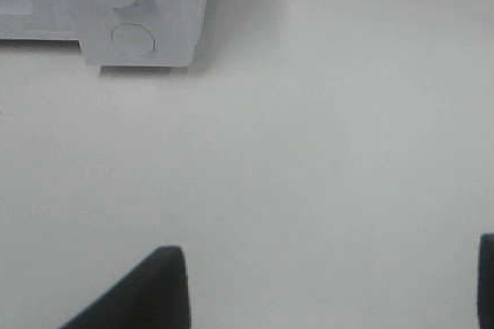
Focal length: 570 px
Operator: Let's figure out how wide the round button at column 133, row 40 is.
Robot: about 1.3 in
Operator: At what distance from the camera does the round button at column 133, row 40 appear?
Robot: about 19.3 in
